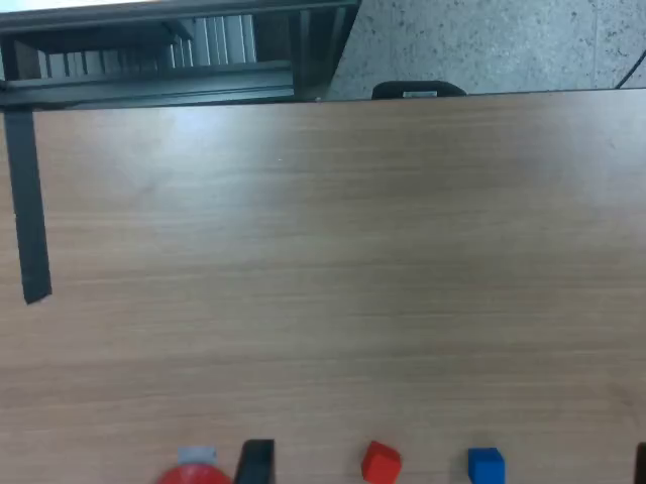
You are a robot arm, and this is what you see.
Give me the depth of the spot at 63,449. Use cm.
53.8 cm

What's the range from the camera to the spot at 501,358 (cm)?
54.1 cm

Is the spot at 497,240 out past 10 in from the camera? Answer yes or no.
yes

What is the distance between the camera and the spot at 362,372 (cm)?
53.8 cm

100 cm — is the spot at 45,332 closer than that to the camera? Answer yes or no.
yes

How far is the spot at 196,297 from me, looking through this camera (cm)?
52.5 cm

